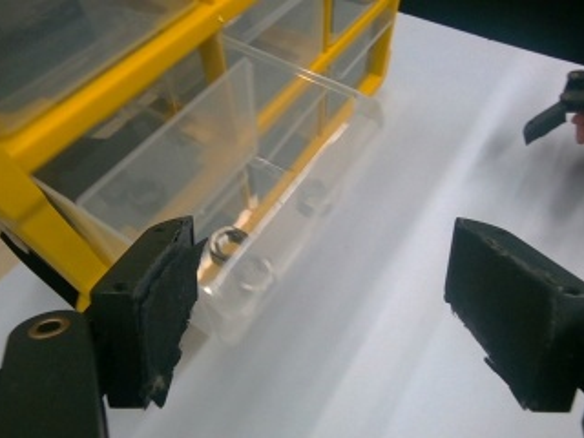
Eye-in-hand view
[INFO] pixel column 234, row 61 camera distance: 217 millimetres
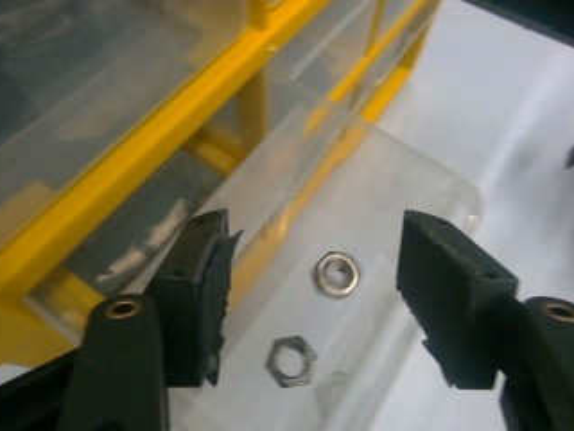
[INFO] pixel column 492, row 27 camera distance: 477 millimetres
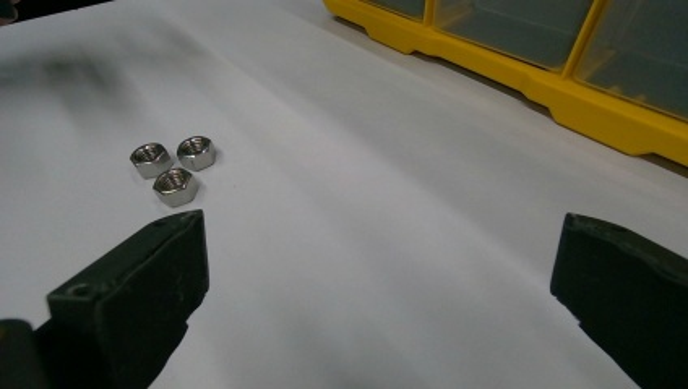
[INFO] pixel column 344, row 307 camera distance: 162 millimetres
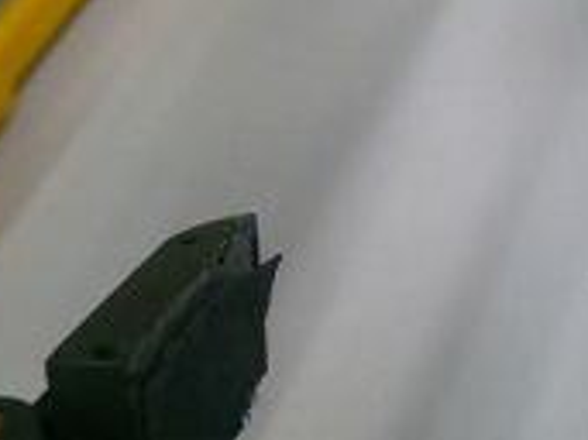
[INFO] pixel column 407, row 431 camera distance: 210 millimetres
